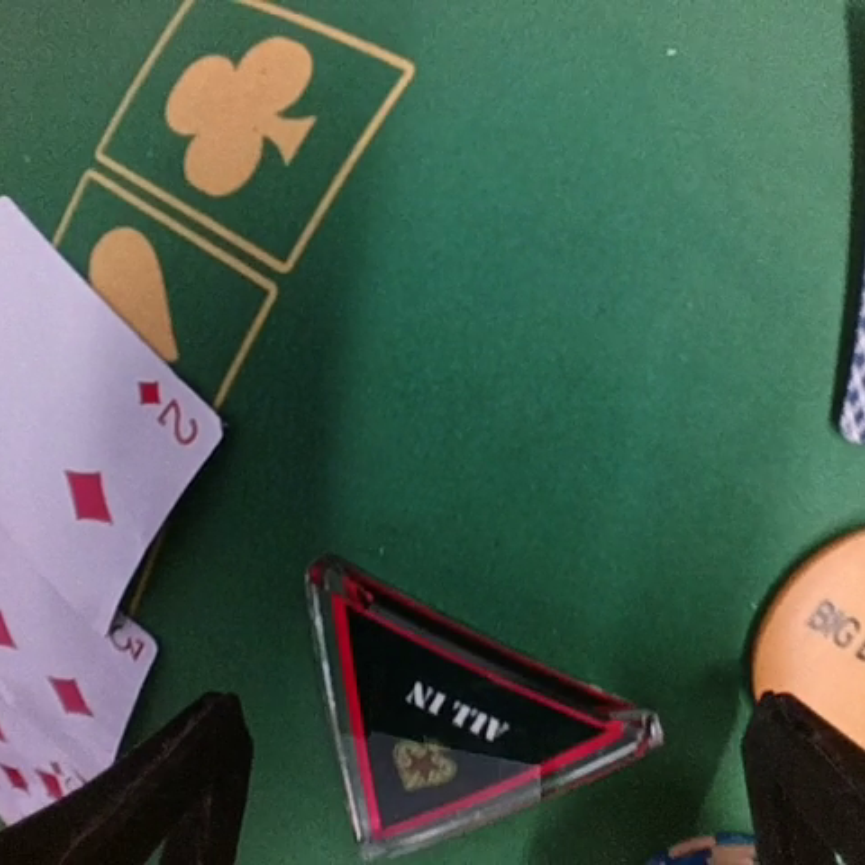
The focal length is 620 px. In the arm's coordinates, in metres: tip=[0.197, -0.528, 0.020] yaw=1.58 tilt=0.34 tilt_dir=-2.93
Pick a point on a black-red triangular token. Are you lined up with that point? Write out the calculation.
Black-red triangular token: pixel (458, 730)
Spot straight below the gripper: (501, 709)
Error right in the picture ≈ -0.008 m
Error up in the picture ≈ -0.005 m
Picture right, in the arm's axes = (cos(yaw), sin(yaw)) = (cos(1.58), sin(1.58)) = (-0.009, 1.000)
Picture up, in the arm's axes = (-sin(yaw), cos(yaw)) = (-1.000, -0.009)
Move = error right · picture right + error up · picture up = -0.008 · (-0.009, 1.000) + (-0.005) · (-1.000, -0.009) = (0.005, -0.008) m
Goal = tip + move = (0.197, -0.528) + (0.005, -0.008) = (0.202, -0.536) m
Distance to move = √(0.005² + (-0.008)²) = 0.009 m
Lined up (within 0.02 m)? 0.009 < 0.02, so yes
